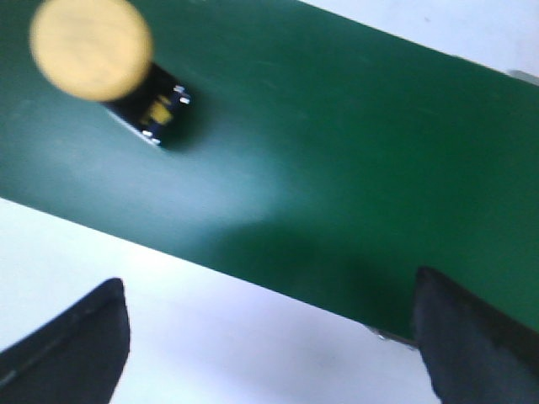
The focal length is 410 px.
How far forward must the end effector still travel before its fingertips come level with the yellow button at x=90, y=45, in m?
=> roughly 0.037 meters
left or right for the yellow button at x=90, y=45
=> left
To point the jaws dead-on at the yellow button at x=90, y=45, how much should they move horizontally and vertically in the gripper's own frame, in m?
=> 0.057 meters left, 0.068 meters up
